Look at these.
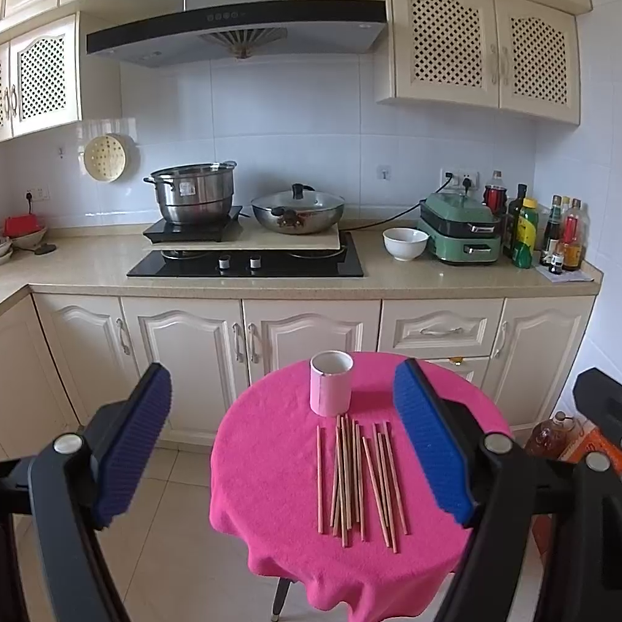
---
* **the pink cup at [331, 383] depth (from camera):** 67.0 centimeters.
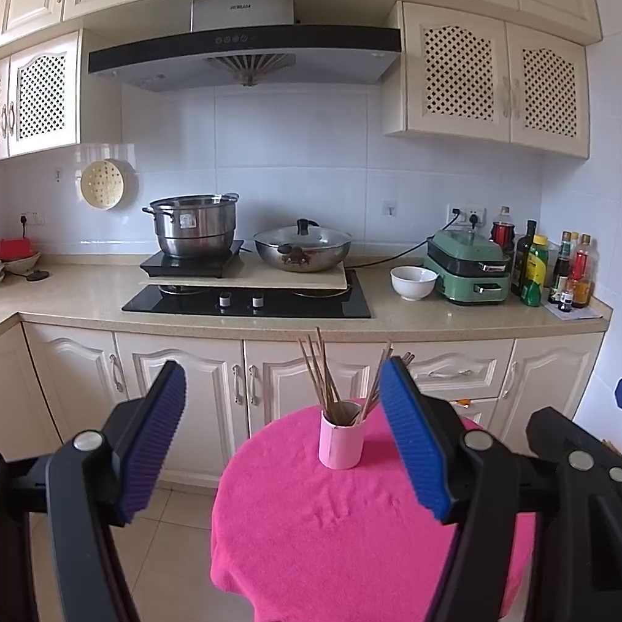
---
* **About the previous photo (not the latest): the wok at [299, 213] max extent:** 30.5 centimeters.
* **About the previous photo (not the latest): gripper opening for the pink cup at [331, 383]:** 7.6 centimeters.
